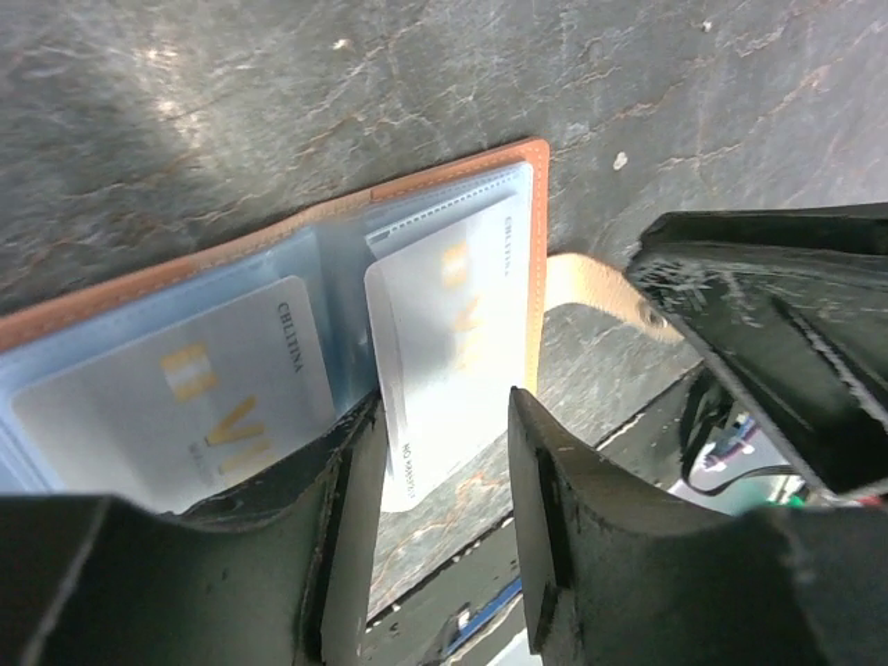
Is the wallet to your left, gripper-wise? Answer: Yes.
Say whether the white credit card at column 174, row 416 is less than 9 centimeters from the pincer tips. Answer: Yes.
